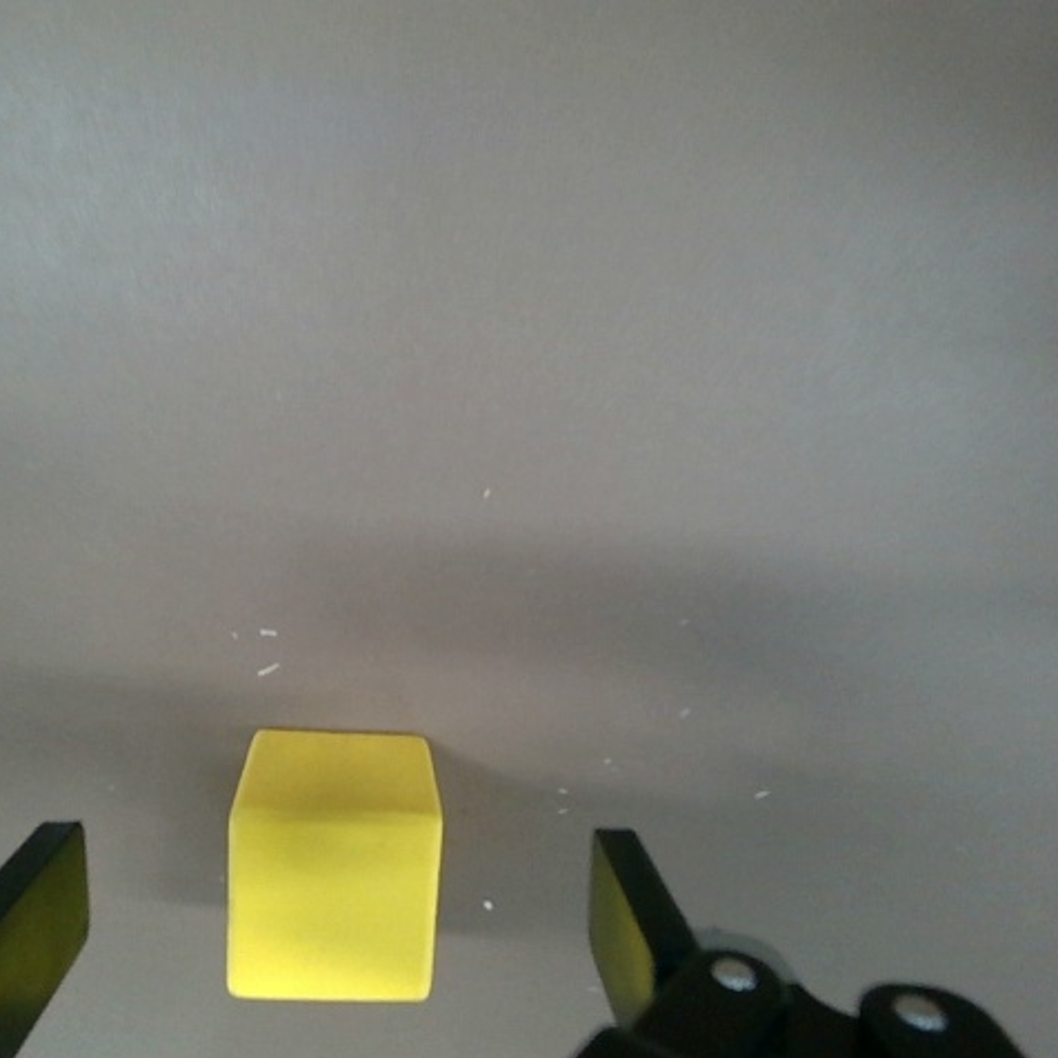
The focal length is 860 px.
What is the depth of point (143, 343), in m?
0.226
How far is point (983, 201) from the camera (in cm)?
22.3
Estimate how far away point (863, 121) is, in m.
0.219
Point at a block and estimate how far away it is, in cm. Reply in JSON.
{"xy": [338, 894], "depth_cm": 20.1}
